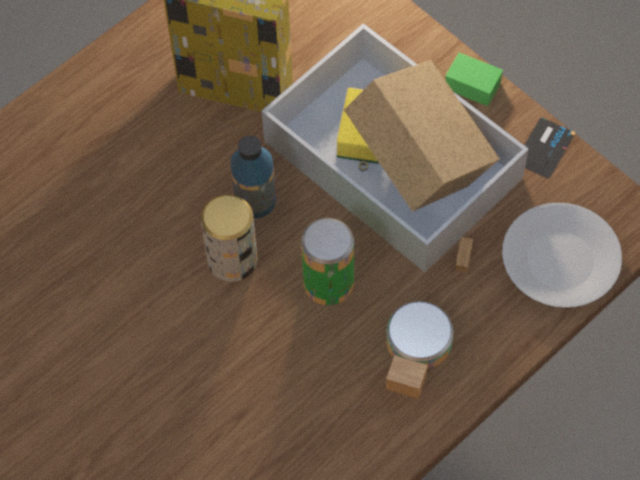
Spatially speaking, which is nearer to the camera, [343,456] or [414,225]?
[343,456]

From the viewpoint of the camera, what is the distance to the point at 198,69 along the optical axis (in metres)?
2.200

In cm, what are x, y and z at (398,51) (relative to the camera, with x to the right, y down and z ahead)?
(10.8, -25.9, 220.4)

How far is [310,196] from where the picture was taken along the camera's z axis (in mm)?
2180

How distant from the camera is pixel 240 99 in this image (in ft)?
7.335

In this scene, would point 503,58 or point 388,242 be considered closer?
point 388,242

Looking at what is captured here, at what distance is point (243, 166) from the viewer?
207.0 centimetres

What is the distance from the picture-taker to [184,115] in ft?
7.375

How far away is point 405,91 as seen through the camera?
209.5cm

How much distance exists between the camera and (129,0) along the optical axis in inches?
124.63

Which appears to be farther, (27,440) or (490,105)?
(490,105)

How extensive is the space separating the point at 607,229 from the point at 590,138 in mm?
892

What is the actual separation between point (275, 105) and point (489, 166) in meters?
0.300

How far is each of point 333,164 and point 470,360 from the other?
344 millimetres

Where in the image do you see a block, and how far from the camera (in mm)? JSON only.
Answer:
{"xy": [473, 79], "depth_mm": 2231}

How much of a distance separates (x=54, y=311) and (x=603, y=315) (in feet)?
3.628

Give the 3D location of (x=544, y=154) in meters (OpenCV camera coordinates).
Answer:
(0.309, -0.118, 2.206)

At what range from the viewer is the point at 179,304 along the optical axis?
6.900 feet

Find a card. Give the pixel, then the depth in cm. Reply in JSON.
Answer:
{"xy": [546, 146], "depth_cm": 221.3}
